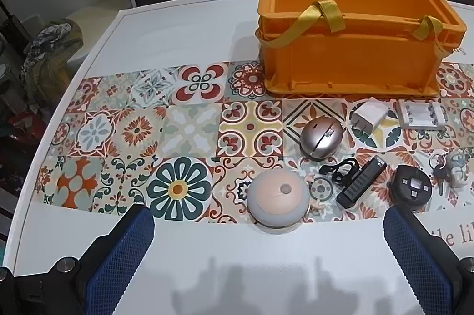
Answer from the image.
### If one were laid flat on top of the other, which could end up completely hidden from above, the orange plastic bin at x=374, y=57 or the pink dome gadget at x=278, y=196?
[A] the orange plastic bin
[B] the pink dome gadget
B

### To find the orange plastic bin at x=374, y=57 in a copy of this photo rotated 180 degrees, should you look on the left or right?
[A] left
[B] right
A

